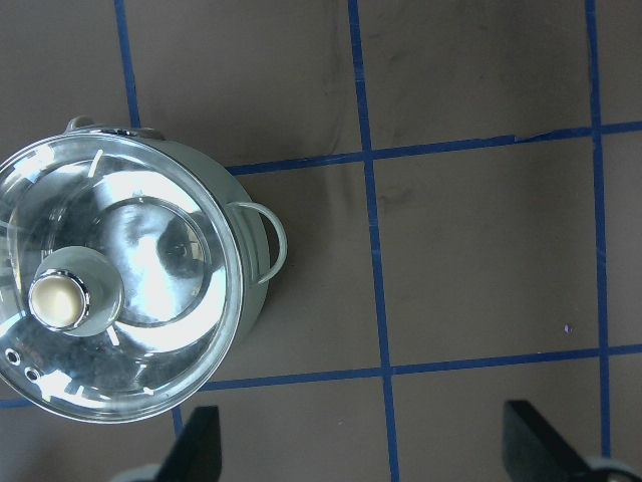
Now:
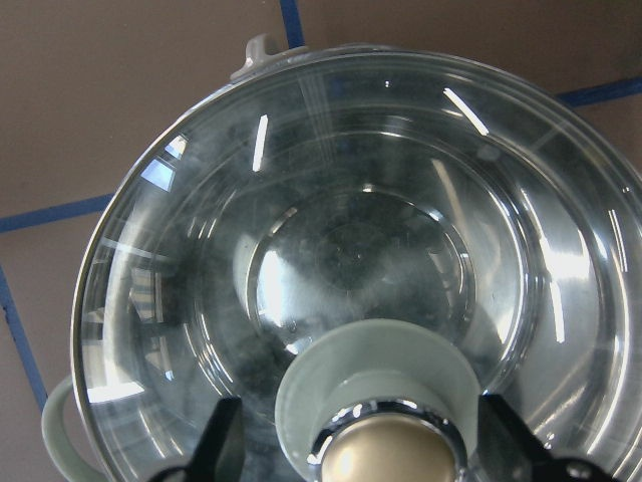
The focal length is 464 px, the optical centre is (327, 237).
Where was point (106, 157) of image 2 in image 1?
hidden
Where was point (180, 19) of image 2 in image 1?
[68, 96]
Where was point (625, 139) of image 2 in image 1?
[322, 190]
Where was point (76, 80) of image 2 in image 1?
[6, 124]
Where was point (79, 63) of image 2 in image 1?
[8, 115]
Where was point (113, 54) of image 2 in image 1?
[29, 112]
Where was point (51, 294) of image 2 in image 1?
out of view
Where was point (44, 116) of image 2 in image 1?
out of view
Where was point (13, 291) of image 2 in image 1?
out of view
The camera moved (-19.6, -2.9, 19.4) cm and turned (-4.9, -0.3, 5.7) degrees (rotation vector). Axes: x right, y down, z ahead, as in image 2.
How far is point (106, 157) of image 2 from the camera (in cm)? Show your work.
Same point in image 1: hidden, so can't triangulate
Depth by eye ≈ 30.0 cm
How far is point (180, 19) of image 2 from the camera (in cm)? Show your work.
Same point in image 1: (68, 96)
Lens distortion: small
Without the rotation = (68, 96) rotated by (4.9, 0.3, -5.7) degrees = (49, 79)
Parallax in x = 49 − 180 = -131 px
Pixels from centre = 49 − 327 = -278 px
Depth = (focal length × move right − pixels from centre × move ahead) / parallax = (464 × (-19.6) − (-278) × 19.4) / (-131) = (-9094.4 − (-5393.2)) / (-131) = -3701.2 / (-131) = 28.3 cm
